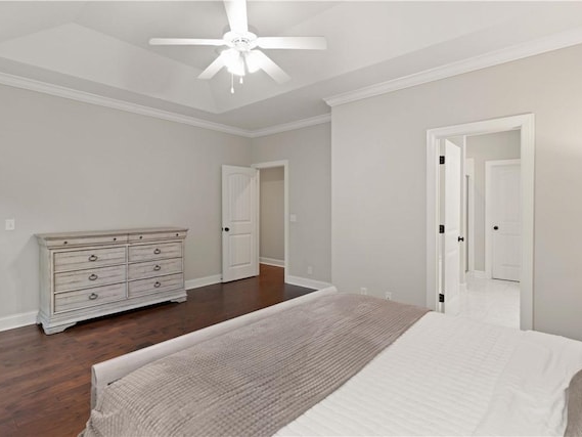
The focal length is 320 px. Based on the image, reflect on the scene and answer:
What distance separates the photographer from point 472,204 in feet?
19.7

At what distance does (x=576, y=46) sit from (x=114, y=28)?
13.7ft

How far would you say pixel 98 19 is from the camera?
307cm

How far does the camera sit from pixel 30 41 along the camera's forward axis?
9.95 ft

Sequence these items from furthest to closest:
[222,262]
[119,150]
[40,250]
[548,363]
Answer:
1. [222,262]
2. [119,150]
3. [40,250]
4. [548,363]

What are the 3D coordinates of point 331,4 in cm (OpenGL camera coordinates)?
(37, 194, -292)

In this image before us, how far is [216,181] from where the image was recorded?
545 cm

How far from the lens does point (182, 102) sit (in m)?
4.38

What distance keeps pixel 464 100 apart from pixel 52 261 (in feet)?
14.6

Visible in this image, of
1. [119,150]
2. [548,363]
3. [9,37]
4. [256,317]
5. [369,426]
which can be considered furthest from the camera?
[119,150]

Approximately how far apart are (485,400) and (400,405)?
0.32 meters

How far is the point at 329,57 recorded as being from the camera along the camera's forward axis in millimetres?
3321

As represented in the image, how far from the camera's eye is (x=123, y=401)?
3.76 feet

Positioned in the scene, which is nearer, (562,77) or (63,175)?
(562,77)

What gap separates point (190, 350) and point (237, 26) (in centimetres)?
210

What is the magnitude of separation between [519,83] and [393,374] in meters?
2.87

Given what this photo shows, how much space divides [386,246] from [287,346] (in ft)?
8.04

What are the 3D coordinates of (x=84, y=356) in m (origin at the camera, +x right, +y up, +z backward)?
(-1.81, -1.21, -2.77)

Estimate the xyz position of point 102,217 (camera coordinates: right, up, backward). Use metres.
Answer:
(-2.45, 0.01, -4.10)

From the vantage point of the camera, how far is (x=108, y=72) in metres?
3.60

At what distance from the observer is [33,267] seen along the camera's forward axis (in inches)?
140

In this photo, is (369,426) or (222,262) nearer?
(369,426)
